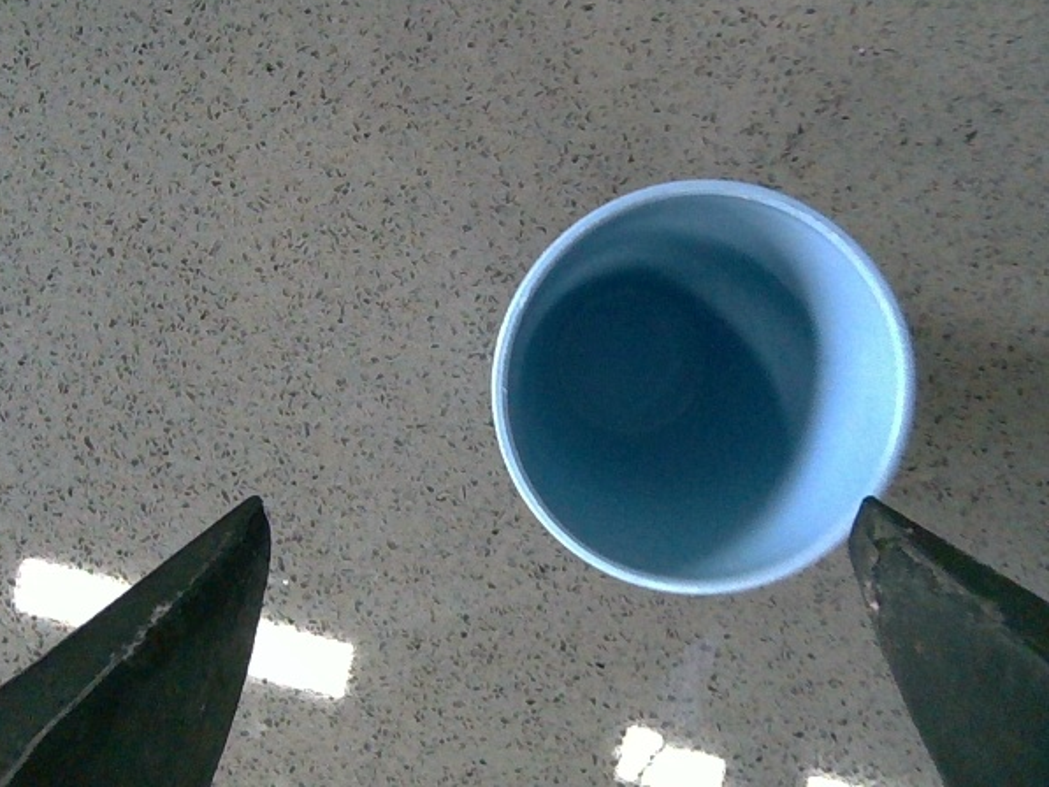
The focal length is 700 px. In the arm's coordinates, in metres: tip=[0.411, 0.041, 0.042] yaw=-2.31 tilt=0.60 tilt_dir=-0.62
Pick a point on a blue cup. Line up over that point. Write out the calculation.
Blue cup: at (703, 375)
Spot straight below the gripper: (543, 501)
Offset right in the picture: about 0.053 m
Offset up in the picture: about 0.032 m
Picture right, in the arm's axes = (cos(yaw), sin(yaw)) = (cos(-2.31), sin(-2.31)) = (-0.674, -0.739)
Picture up, in the arm's axes = (-sin(yaw), cos(yaw)) = (0.739, -0.674)
Move = offset right * picture right + offset up * picture up = 0.053 * (-0.674, -0.739) + 0.032 * (0.739, -0.674) = (-0.012, -0.061) m
Goal = tip + move = (0.411, 0.041) + (-0.012, -0.061) = (0.399, -0.020) m
Length of the move = sqrt((-0.012)^2 + (-0.061)^2) = 0.062 m
Already lined up (within 0.02 m)? 0.062 >= 0.02, so no
